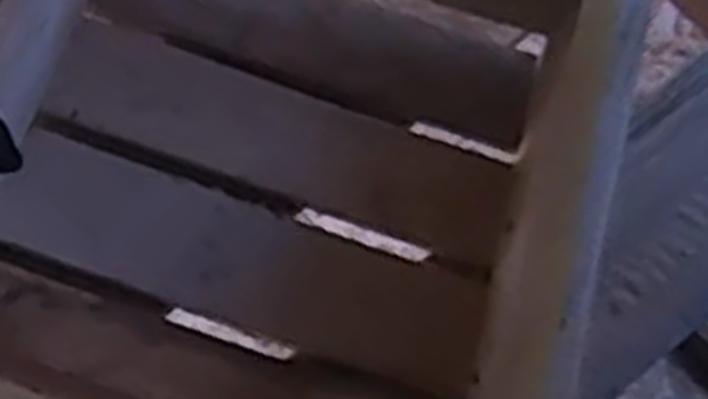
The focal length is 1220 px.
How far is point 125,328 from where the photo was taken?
2.727 feet

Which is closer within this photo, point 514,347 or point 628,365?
point 514,347

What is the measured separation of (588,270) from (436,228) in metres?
0.21

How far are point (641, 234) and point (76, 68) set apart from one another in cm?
43.6

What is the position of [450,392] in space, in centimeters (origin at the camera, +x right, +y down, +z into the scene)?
(6.3, 13.1, 86.2)

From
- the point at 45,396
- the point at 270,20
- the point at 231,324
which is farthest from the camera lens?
the point at 270,20

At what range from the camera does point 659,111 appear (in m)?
1.01

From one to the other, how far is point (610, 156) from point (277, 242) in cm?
25.7

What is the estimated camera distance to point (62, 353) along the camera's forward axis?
801 millimetres

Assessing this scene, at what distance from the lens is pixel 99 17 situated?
0.92 metres

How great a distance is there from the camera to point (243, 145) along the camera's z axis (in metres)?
0.92

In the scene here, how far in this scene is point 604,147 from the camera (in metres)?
0.74

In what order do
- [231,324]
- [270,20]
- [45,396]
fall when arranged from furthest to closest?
[270,20] > [231,324] > [45,396]

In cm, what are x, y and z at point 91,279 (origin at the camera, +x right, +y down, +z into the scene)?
(-18.4, 5.7, 84.8)

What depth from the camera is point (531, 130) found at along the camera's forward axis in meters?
0.93

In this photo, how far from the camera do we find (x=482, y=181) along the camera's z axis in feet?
3.05

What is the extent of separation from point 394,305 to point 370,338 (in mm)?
29

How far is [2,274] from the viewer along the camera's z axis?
817 mm

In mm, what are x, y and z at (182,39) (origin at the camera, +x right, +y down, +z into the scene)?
(-133, -125, 940)

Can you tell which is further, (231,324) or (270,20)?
(270,20)

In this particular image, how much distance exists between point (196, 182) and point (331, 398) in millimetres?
176

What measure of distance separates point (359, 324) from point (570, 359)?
225mm
